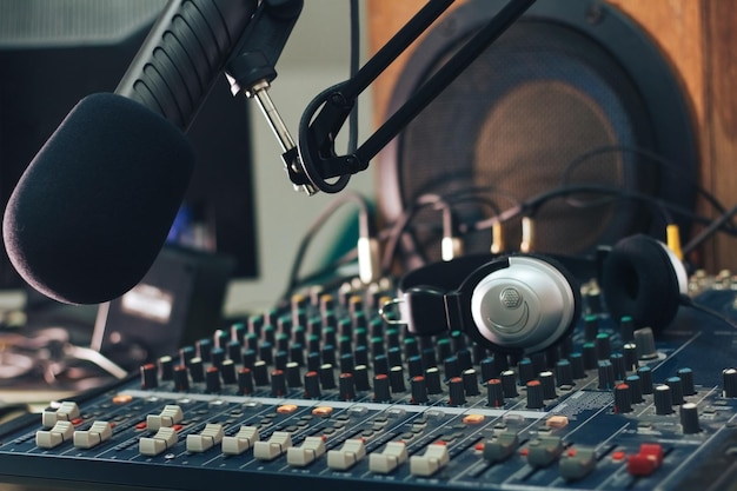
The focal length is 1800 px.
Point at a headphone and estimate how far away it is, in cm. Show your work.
Position in the image: (540, 293)
Opposite edges: (383, 310), (686, 279)
Apparent span = sqrt((686 - 383)^2 + (310 - 279)^2) = 305 px
True span: about 21.4 cm
Distance from the camera = focal length * true span / apparent span = 1800 * 21.4 / 305 = 126.3 cm
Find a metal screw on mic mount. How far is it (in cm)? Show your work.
Position in the image: (278, 130)
Opposite edges: (257, 84), (311, 194)
Apparent span = sqrt((311 - 257)^2 + (194 - 84)^2) = 123 px
True span: about 8.0 cm
Distance from the camera = focal length * true span / apparent span = 1800 * 8.0 / 123 = 117.1 cm
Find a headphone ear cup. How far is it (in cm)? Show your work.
Position in the image: (525, 305)
Opposite edges: (473, 323), (577, 287)
Apparent span = sqrt((577 - 473)^2 + (323 - 287)^2) = 110 px
True span: about 7.5 cm
Distance from the camera = focal length * true span / apparent span = 1800 * 7.5 / 110 = 122.7 cm
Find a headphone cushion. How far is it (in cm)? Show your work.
Position in the image: (641, 283)
Opposite edges: (625, 238), (657, 330)
Apparent span = sqrt((657 - 625)^2 + (330 - 238)^2) = 97 px
True span: about 7.2 cm
Distance from the camera = focal length * true span / apparent span = 1800 * 7.2 / 97 = 133.6 cm
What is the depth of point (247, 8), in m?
1.175
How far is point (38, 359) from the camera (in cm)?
163.3
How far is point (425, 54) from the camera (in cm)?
169.5
